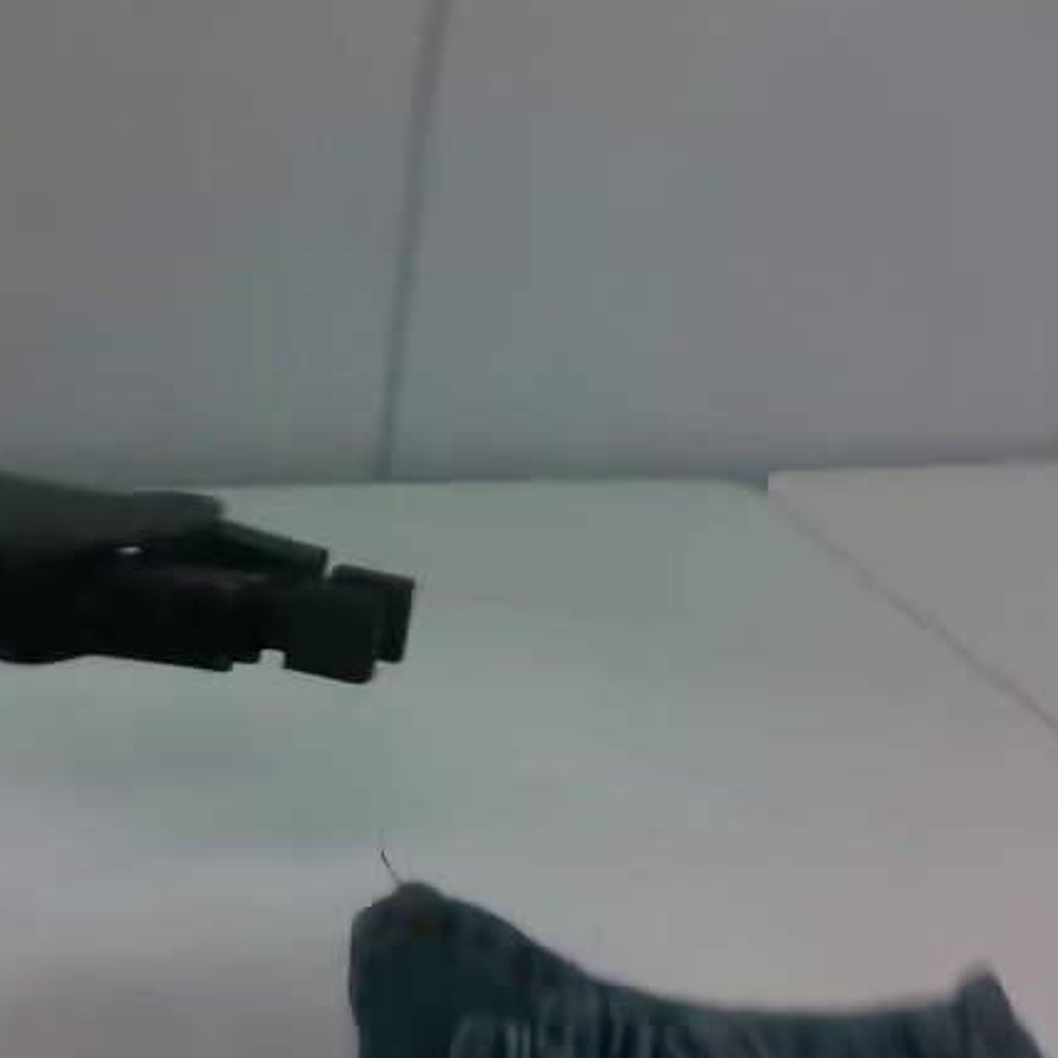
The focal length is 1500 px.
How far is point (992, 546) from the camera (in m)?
0.693
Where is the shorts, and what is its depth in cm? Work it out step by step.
Location: (690, 1056)
Edges: (353, 1013), (1014, 1013)
Apparent size = 1014 - 353 = 661 px
Actual size ≈ 16.8 cm
Distance = focal length × actual size / apparent size = 1500 × 16.8 / 661 = 38.1 cm
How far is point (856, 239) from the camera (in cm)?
75.4
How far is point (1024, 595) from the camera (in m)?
0.646
